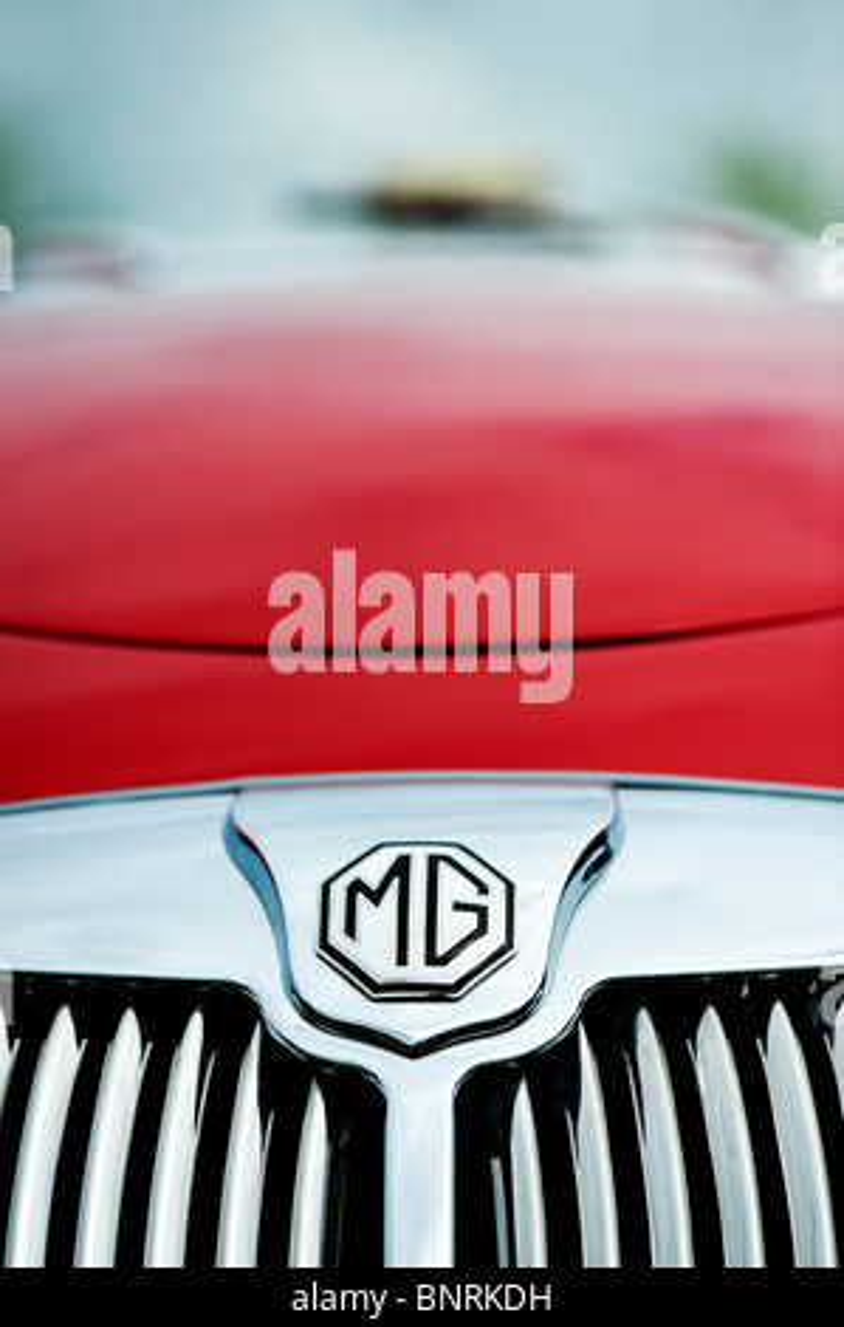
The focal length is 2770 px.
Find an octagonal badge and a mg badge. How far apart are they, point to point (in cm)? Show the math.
Octagonal badge: at (416, 921), depth ≈ 82.0 cm
Mg badge: at (419, 899), depth ≈ 82.4 cm
Offset across the image ≈ 0.6 cm
Depth offset = 82.4 - 82.0 = 0.4 cm
Total distance = √(offset across the image² + depth offset²) = √(0.6² + 0.4²) = 0.7 cm
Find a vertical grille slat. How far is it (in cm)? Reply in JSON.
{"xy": [800, 1144], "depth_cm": 81.5}
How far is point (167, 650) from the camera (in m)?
0.881
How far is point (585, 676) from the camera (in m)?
0.868
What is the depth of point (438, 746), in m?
0.861
